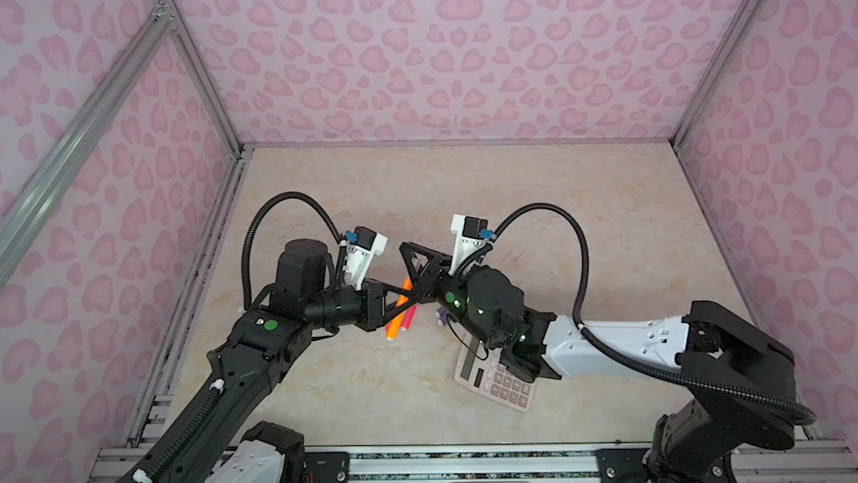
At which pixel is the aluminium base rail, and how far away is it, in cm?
(322, 472), 74.9 cm
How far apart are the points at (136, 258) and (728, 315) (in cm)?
96.2
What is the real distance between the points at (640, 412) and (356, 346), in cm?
52.6
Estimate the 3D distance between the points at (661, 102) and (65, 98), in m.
1.243
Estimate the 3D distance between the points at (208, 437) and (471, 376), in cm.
47.7
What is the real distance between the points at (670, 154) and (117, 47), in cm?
125.9
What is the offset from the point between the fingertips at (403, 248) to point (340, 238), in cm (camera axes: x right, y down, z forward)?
-8.7, -2.5, -7.4
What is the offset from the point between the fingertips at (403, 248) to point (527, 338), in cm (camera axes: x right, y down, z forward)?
17.5, 10.2, -13.1
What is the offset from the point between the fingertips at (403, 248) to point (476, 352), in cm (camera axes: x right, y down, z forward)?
12.8, 20.5, 9.5
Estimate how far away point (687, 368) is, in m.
0.450
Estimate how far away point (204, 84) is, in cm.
108.3
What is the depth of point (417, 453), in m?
0.780
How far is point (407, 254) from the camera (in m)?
0.754
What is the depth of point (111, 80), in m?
0.785
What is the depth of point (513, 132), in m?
1.252
